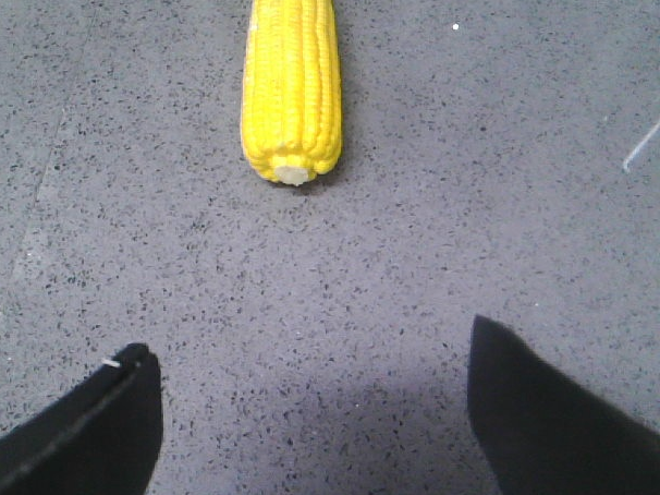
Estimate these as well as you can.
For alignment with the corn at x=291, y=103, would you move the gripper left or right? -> Left.
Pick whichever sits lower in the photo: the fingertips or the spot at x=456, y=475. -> The spot at x=456, y=475.
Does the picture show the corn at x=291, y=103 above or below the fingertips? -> Above.
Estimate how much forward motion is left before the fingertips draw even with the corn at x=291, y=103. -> Approximately 16.2 centimetres.
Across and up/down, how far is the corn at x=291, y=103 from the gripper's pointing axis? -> Left: 1.2 centimetres, then up: 3.9 centimetres.
